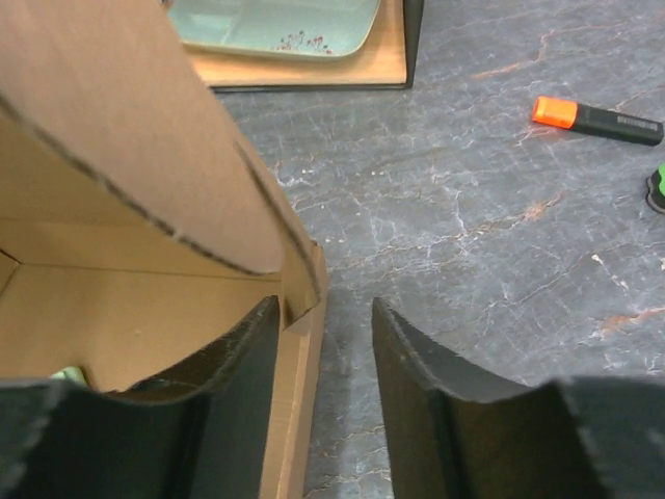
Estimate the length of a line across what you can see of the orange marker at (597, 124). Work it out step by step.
True size ≈ 2.2 cm
Edge pixels: (595, 134), (601, 110)
Size in the image = √((601 - 595)² + (134 - 110)²) = 25 px
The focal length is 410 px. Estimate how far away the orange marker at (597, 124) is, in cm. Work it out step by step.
Distance from the camera = focal length · true size / size in the image = 410 · 2.2 / 25 = 36.1 cm
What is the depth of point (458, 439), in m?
0.051
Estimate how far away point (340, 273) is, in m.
0.306
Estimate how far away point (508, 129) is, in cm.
37.0
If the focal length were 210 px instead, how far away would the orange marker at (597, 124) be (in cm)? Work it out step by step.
Distance from the camera = focal length · true size / size in the image = 210 · 2.2 / 25 = 18.5 cm
